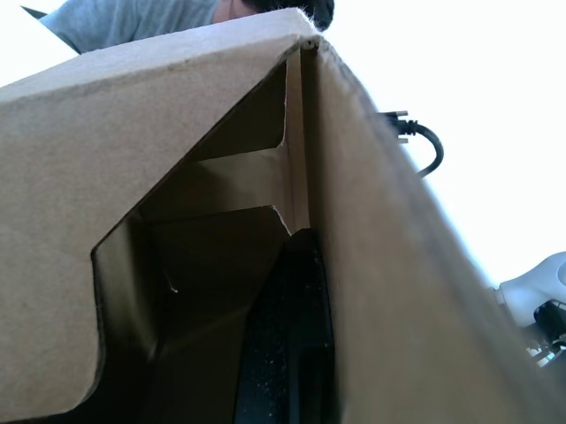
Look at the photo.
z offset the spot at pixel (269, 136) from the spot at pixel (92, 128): 6.0 cm
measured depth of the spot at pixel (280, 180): 12.3 cm
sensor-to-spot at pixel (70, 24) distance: 75.9 cm
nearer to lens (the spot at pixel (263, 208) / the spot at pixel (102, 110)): The spot at pixel (102, 110)
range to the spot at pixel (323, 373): 5.7 cm
